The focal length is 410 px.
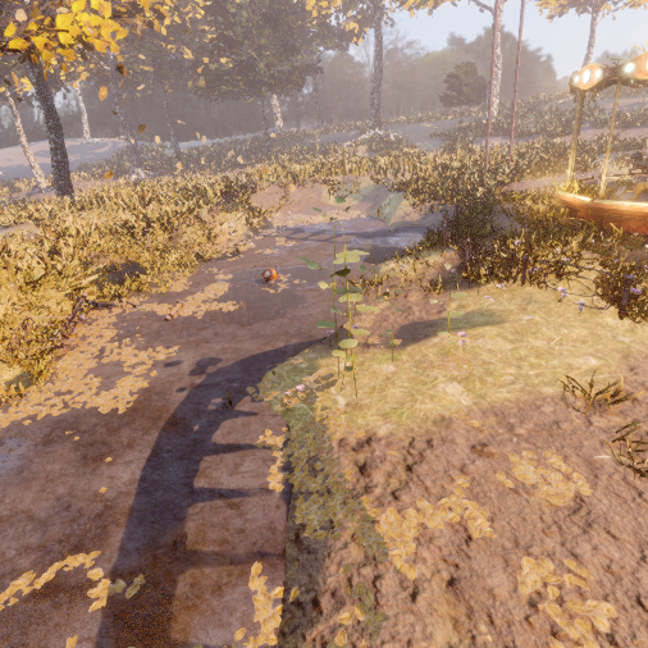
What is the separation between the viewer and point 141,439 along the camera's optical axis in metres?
6.74

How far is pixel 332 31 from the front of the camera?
5197 centimetres

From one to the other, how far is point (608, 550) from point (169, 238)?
18.2m

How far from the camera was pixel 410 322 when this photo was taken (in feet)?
32.1

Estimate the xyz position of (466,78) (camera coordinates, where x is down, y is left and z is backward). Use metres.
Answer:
(-26.59, -15.22, -43.83)

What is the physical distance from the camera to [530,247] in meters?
11.4

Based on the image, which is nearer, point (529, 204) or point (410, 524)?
point (410, 524)

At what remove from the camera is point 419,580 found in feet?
13.4

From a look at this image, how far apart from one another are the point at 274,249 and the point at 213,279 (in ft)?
13.8

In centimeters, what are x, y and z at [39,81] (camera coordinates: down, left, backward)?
(-1512, 1775, -2298)

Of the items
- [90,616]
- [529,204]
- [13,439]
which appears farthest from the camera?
[529,204]

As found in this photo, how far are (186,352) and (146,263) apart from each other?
7.91 metres

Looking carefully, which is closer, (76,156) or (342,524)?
(342,524)

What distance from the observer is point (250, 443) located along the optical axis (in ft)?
21.5

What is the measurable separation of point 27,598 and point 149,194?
928 inches

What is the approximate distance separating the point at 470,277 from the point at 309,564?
28.3 feet

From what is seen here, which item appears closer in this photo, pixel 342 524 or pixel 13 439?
pixel 342 524

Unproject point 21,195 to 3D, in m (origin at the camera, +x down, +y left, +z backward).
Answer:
(-14.95, 35.13, -43.56)

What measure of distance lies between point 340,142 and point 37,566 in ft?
165

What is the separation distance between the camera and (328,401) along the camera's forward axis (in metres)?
7.13

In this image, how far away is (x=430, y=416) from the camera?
6265 millimetres

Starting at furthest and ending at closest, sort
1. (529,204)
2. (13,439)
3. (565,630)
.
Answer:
(529,204) → (13,439) → (565,630)

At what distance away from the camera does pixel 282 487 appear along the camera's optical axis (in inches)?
226
